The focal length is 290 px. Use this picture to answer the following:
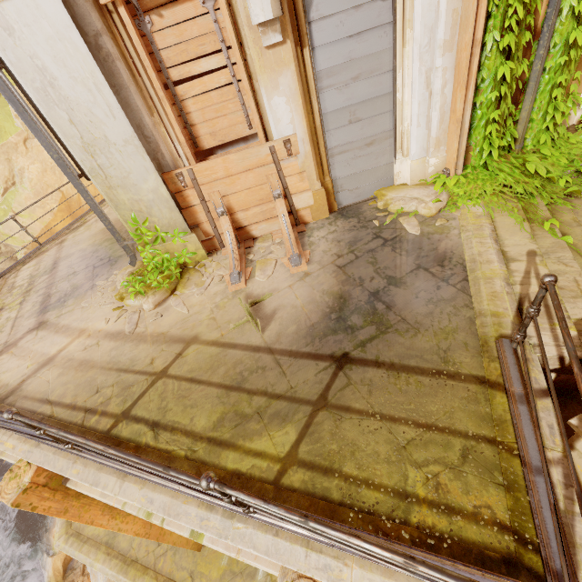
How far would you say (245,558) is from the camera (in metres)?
2.97

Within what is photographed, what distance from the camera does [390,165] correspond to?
17.6 ft

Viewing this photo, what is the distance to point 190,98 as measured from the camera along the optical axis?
4293mm

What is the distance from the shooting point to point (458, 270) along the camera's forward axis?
152 inches

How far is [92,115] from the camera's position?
12.8ft

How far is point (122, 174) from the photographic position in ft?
14.5

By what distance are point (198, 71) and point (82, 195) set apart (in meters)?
2.64

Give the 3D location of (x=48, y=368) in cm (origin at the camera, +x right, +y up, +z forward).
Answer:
(-373, -120, 448)

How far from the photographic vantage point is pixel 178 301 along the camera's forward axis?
4844 millimetres

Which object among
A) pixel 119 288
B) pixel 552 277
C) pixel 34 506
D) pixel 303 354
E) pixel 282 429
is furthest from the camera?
pixel 119 288

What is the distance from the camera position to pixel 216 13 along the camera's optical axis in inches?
147

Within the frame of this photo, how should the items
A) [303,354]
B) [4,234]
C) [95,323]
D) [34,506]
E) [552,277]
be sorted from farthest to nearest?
[4,234]
[95,323]
[34,506]
[303,354]
[552,277]

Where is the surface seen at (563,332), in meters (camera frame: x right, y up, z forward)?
(1.80, -0.27, 1.92)

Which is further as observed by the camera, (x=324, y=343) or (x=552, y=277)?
(x=324, y=343)

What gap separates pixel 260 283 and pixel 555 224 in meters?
4.31

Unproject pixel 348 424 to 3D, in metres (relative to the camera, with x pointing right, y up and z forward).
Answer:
(0.56, -1.29, 2.82)

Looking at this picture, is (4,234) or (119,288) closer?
(119,288)

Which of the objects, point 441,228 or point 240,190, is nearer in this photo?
point 441,228

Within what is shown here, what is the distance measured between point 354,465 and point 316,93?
4.93 meters

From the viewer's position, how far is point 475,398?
2703 millimetres

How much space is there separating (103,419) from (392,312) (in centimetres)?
380

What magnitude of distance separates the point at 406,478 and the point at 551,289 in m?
1.86

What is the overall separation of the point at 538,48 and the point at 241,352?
6587 millimetres
